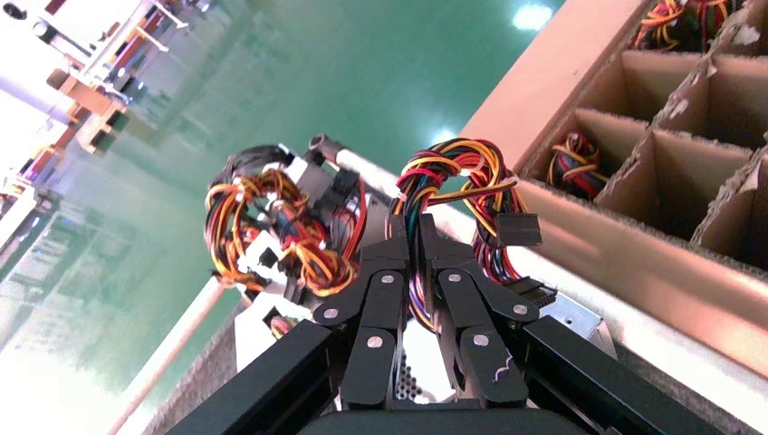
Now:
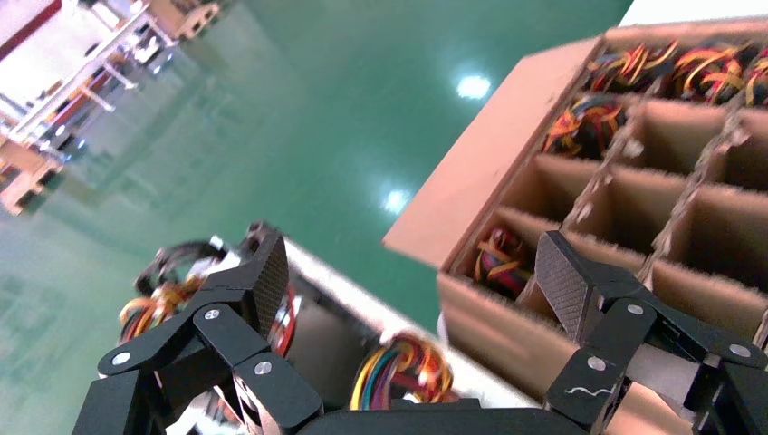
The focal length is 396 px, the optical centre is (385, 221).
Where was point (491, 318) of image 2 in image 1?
[565, 218]
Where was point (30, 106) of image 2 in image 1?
[93, 48]
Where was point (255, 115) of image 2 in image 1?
[304, 51]
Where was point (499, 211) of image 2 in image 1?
[577, 112]
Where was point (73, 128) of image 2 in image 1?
[132, 70]
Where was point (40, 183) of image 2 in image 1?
[108, 124]
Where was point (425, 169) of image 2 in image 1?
[479, 102]
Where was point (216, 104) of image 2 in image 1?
[265, 41]
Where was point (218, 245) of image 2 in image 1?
[286, 150]
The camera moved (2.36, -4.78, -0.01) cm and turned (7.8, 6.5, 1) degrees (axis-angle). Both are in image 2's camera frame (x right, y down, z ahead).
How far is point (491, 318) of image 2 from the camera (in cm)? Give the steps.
Match in image 1: (565, 218)
Lens distortion: small
Corrected for the turn = (565, 218) rotated by (-7.8, -6.5, -1) degrees = (515, 269)
Disparity in y = 269 - 318 = -49 px
Pixels from centre = 269 - 221 = 48 px
Depth = (focal length * move down - pixels from centre * move ahead) / disparity = (396 * (-4.78) - 48 * (-0.01)) / (-49) = (-1892.88 - (-0.48)) / (-49) = -1892.4 / (-49) = 38.6 cm
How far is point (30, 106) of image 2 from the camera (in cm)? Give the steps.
Match in image 1: (93, 48)
Lens distortion: small
Corrected for the turn = (93, 48) rotated by (-7.8, -6.5, -1) degrees = (32, 102)
Disparity in y = 102 - 106 = -4 px, too small to triangulate
Estimated depth ~ 462.2 cm
